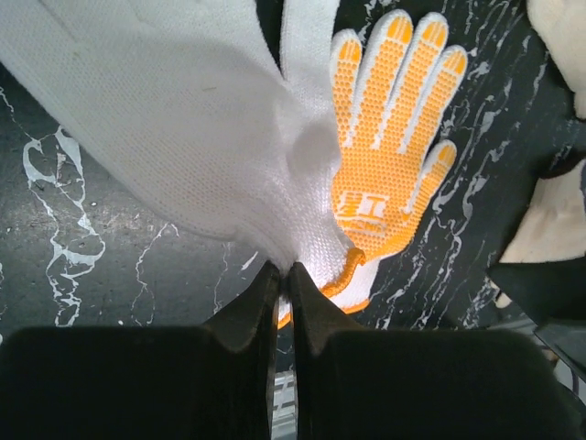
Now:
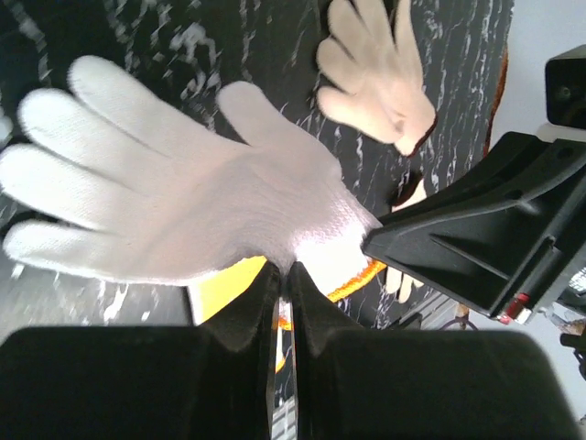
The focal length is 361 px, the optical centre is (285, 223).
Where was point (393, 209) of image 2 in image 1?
[538, 181]
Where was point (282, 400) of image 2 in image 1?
hidden
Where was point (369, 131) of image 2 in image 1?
[560, 59]
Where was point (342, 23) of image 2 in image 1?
out of view
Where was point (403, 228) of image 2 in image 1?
moved
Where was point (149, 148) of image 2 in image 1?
out of view
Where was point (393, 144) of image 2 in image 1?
[573, 95]
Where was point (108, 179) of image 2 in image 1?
out of view
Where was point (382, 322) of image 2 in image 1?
[471, 320]
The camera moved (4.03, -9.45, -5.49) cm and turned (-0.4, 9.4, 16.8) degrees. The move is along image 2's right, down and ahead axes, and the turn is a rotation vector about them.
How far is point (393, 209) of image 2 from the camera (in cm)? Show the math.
Same point in image 1: (538, 181)
Lens distortion: small
Without the rotation = (538, 181) rotated by (0.4, -9.4, -16.8) degrees = (439, 125)
Disparity in y = 125 − 209 = -84 px
Pixels from centre = 125 − 223 = -98 px
Depth = (focal length × move down − pixels from centre × move ahead) ÷ disparity = (361 × (-9.45) − (-98) × (-5.49)) ÷ (-84) = (-3411.45 − 538.02) ÷ (-84) = -3949.47 ÷ (-84) = 47.0 cm
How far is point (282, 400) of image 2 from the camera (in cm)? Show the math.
Same point in image 1: hidden, so can't triangulate
Estimated depth ≈ 42.8 cm
